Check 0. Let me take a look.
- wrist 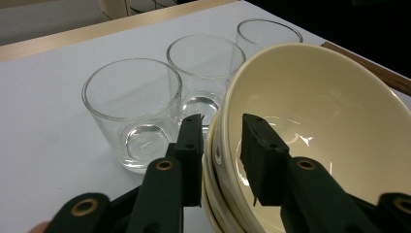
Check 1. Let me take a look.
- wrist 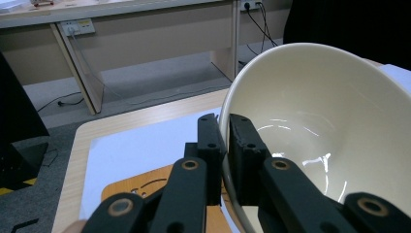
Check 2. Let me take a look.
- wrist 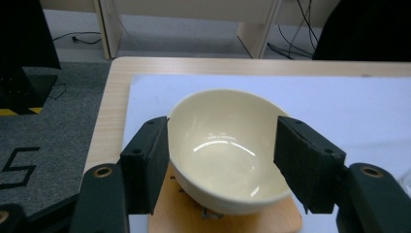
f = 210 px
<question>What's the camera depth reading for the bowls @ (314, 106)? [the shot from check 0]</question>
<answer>15.4 cm.</answer>
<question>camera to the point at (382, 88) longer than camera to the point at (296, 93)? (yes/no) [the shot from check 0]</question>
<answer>No.</answer>
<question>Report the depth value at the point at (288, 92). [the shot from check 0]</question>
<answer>15.0 cm.</answer>
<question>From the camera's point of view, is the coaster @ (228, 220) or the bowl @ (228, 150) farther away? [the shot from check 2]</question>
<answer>The bowl.</answer>
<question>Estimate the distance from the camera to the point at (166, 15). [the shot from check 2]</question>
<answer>145.8 cm.</answer>
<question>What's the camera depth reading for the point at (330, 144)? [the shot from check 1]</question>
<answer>16.0 cm.</answer>
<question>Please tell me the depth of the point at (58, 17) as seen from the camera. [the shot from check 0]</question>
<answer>183.7 cm.</answer>
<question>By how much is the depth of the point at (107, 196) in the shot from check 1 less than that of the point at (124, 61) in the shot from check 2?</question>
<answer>12.1 cm.</answer>
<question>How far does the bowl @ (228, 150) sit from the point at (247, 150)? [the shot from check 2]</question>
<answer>2.1 cm.</answer>
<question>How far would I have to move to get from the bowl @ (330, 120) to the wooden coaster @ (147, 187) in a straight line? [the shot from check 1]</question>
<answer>23.5 cm.</answer>
